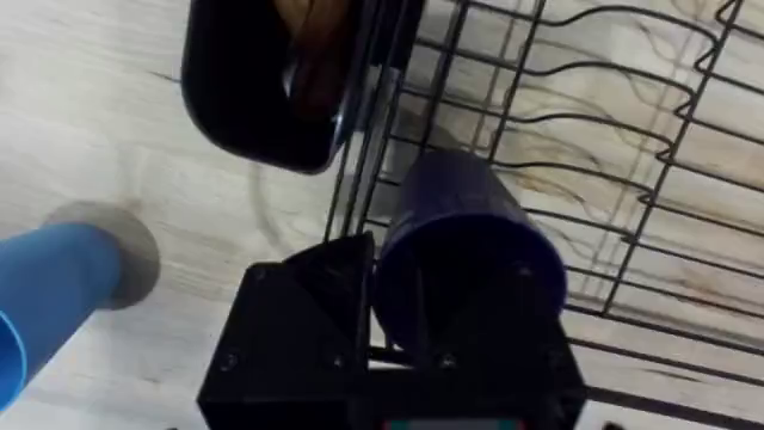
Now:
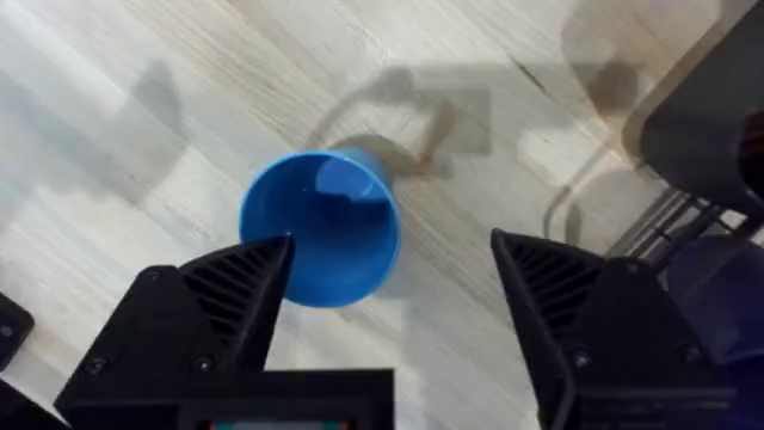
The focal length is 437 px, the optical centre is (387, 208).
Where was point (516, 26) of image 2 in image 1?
[138, 41]
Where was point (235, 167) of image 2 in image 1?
out of view
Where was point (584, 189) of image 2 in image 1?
hidden
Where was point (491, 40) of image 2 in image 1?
[122, 64]
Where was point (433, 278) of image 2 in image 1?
[209, 309]
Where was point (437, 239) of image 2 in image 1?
[190, 272]
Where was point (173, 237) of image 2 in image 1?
out of view
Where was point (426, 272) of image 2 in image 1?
[199, 306]
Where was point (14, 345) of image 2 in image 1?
out of view
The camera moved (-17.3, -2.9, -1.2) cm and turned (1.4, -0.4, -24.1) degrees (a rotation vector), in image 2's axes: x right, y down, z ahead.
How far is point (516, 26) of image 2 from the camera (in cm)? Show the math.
Same point in image 1: (138, 41)
Lens distortion: small
With the camera's turn undone = (138, 41) rotated by (-1.4, 0.4, 24.1) degrees = (231, -31)
Disparity in x = 231 − 516 = -285 px
Pixels from centre = 231 − 387 = -156 px
Depth = (focal length × move right − pixels from centre × move ahead) ÷ disparity = (437 × (-17.3) − (-156) × (-1.2)) ÷ (-285) = (-7560.1 − 187.2) ÷ (-285) = -7747.3 ÷ (-285) = 27.2 cm
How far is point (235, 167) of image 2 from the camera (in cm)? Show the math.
Same point in image 1: out of view, so can't triangulate
Estimated depth ≈ 30.4 cm
